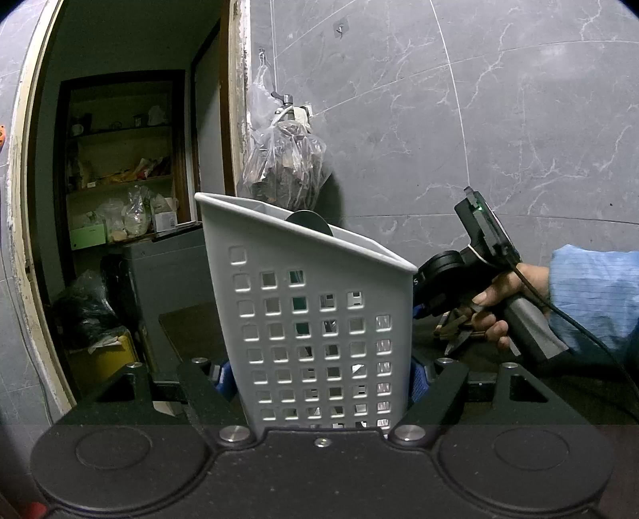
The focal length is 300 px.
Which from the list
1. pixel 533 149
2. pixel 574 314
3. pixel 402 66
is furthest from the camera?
pixel 402 66

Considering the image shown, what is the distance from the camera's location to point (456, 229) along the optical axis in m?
0.52

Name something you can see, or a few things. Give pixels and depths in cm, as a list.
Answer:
- white perforated holder [315, 319]: 10.0 cm

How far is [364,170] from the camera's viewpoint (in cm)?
66.7

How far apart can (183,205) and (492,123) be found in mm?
1872

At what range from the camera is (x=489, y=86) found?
0.38 meters

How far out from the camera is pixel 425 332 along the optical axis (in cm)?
37.9

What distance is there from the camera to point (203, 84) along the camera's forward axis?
1.47m

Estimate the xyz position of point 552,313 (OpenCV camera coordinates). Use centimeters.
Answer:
(21.4, 3.5, 21.1)

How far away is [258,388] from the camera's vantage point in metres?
0.11

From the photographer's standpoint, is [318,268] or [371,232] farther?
[371,232]

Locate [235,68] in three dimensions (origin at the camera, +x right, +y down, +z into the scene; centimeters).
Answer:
(-28.1, -69.5, 80.4)

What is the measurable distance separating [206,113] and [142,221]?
0.81 m

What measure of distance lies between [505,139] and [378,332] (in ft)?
1.59

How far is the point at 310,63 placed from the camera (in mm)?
711

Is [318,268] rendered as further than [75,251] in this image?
No

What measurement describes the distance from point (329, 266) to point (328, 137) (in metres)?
0.73

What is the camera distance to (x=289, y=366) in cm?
10.5
